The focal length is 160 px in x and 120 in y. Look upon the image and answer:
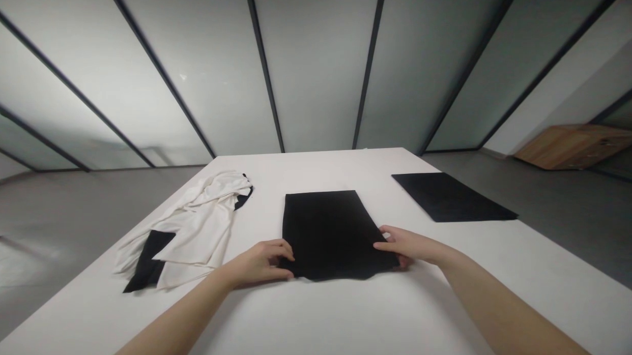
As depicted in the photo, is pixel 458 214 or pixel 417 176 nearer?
pixel 458 214

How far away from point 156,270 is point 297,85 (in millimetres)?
1982

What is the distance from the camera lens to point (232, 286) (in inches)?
12.33

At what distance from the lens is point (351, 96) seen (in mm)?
1738

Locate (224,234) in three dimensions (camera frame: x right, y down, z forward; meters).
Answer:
(-0.278, 0.230, 0.463)

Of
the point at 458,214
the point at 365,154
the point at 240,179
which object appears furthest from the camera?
the point at 365,154

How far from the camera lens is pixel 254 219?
522 mm

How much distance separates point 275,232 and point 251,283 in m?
0.161

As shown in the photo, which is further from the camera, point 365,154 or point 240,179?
point 365,154

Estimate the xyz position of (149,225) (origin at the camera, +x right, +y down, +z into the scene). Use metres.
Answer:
(-0.537, 0.203, 0.472)

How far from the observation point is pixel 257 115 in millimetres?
1890

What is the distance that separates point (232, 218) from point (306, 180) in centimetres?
34.9

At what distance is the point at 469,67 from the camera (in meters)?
1.660

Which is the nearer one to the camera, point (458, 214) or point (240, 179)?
point (458, 214)

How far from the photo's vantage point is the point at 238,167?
851 mm

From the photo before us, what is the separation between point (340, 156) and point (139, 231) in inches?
37.19

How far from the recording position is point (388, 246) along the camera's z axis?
394 millimetres

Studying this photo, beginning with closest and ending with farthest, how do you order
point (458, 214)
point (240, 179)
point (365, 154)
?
point (458, 214)
point (240, 179)
point (365, 154)

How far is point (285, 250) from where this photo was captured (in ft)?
1.221

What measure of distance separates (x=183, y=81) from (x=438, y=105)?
9.533 ft

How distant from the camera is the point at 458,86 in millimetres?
1843

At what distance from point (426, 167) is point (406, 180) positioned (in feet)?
0.737

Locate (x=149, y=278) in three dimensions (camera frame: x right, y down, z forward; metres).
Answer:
(-0.389, 0.310, 0.341)
